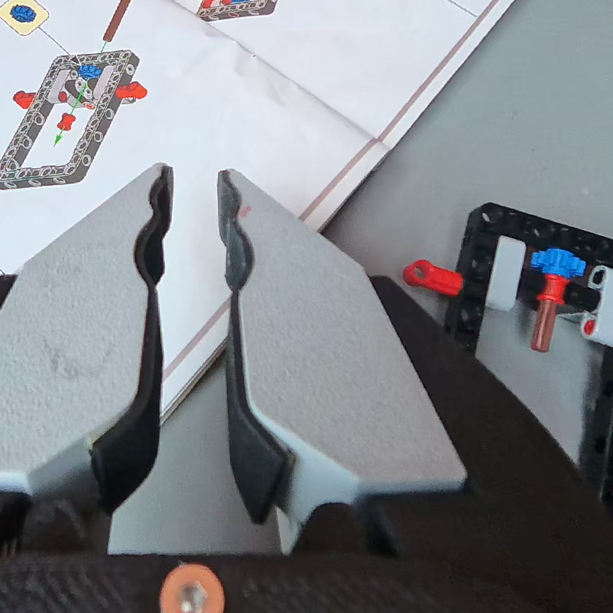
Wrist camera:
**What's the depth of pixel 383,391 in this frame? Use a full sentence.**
Pixel 383,391 is at a depth of 3.2 in.

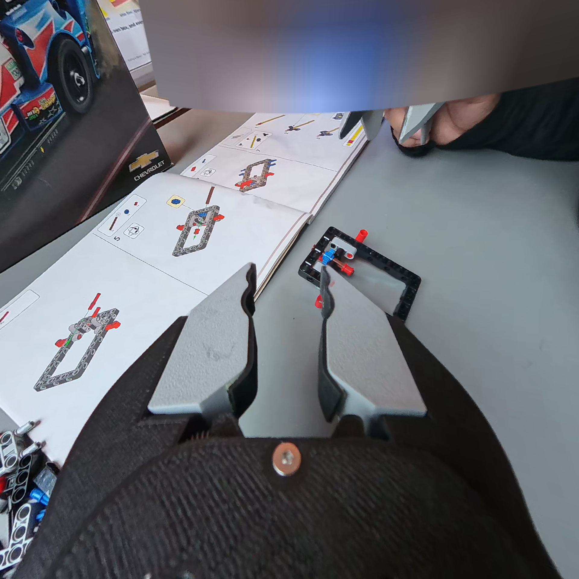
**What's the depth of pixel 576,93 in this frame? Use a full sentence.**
Pixel 576,93 is at a depth of 9.6 in.

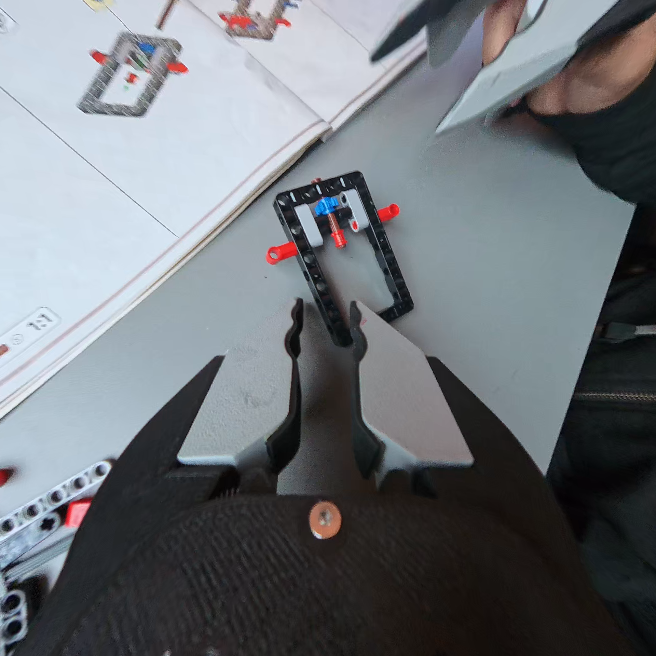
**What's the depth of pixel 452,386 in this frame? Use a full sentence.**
Pixel 452,386 is at a depth of 3.3 in.

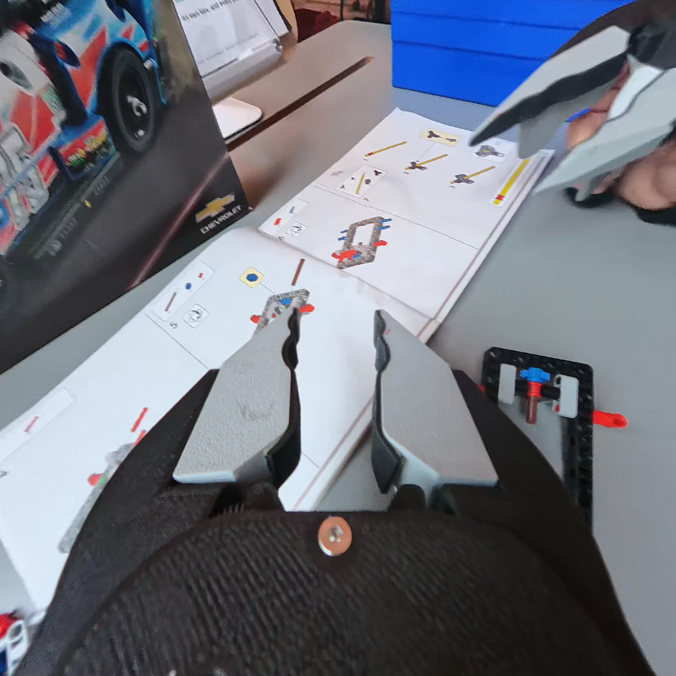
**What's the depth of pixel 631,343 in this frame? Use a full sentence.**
Pixel 631,343 is at a depth of 7.7 in.

